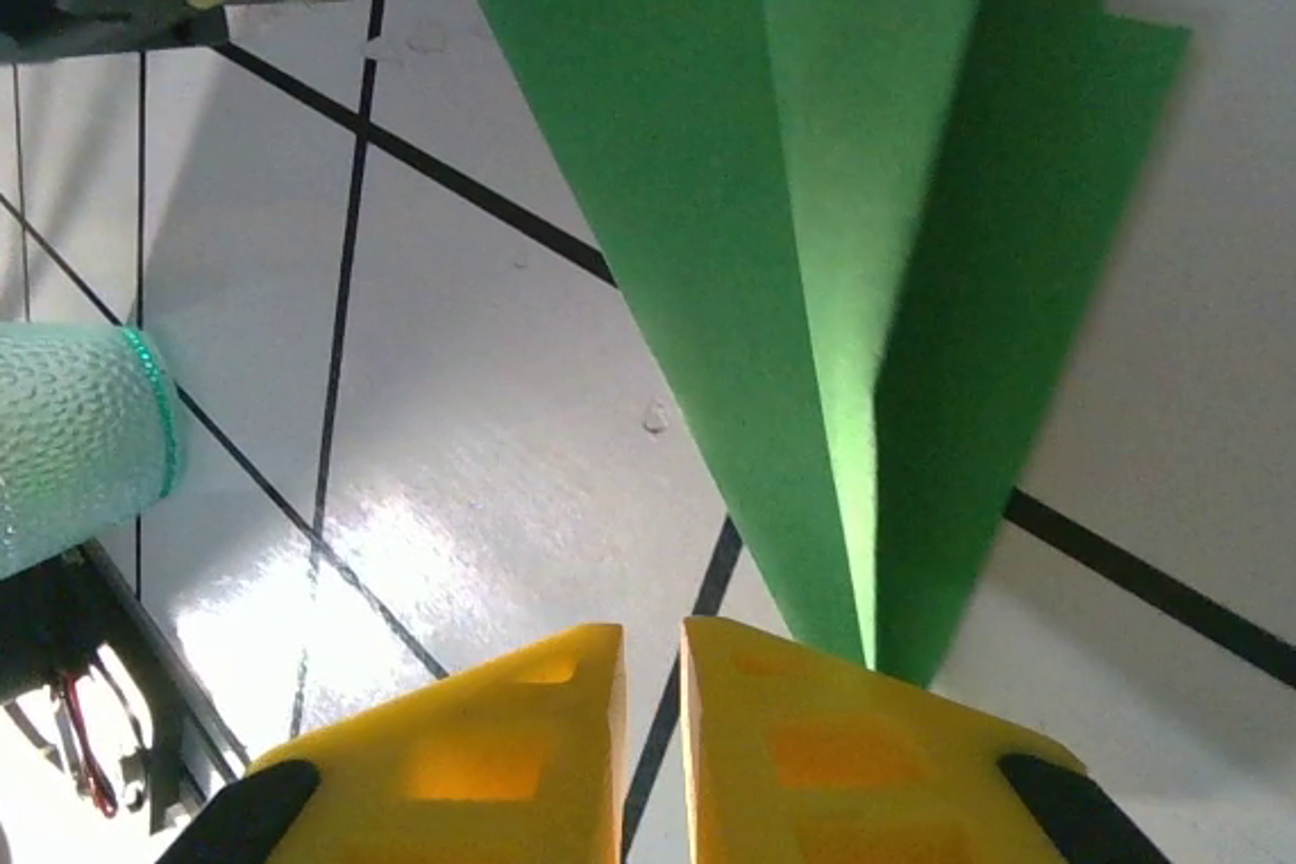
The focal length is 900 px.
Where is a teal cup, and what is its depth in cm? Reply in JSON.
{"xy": [37, 427], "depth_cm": 22.6}
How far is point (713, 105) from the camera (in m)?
0.114
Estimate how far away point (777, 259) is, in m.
0.112
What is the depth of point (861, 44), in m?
0.098
